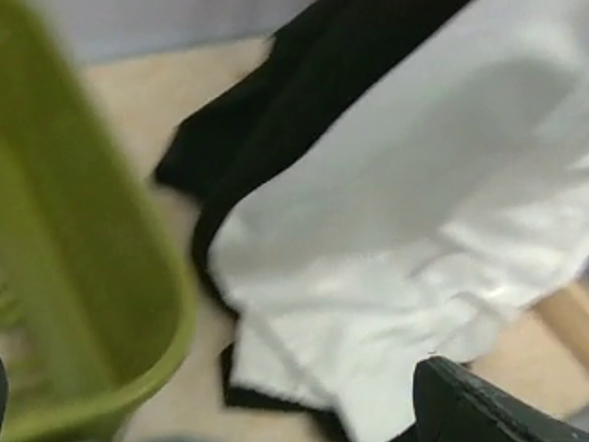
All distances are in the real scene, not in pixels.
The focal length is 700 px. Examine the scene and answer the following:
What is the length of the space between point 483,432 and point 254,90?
1.922ft

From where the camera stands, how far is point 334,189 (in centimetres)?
45.4

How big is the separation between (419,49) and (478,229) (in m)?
0.31

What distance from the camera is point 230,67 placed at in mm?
843

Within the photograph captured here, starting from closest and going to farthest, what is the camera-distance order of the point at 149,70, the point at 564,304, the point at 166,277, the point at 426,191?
the point at 166,277 → the point at 426,191 → the point at 564,304 → the point at 149,70

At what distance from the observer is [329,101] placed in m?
0.46

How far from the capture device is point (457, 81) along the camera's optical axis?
38.5 cm

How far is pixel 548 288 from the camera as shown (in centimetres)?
68.6

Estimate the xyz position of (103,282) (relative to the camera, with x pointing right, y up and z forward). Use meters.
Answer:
(-0.136, -0.044, 0.487)

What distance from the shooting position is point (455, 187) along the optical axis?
46.8 cm

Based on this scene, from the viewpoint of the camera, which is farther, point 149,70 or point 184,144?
point 149,70

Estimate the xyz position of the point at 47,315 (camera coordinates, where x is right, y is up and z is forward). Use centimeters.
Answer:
(-18.6, -7.1, 50.9)

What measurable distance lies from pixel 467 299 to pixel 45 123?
1.256 feet

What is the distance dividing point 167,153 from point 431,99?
33.5cm

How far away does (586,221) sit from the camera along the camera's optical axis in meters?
0.69

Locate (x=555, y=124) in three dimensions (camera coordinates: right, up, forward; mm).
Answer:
(164, 60, 475)

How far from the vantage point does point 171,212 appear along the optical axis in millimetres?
652

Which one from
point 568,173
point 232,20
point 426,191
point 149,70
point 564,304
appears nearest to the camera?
point 426,191

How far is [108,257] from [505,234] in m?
0.38

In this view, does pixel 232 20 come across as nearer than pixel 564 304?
No

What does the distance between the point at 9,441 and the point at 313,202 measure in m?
0.24

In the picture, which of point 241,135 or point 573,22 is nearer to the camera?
point 573,22

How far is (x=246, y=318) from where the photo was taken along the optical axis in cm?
56.1
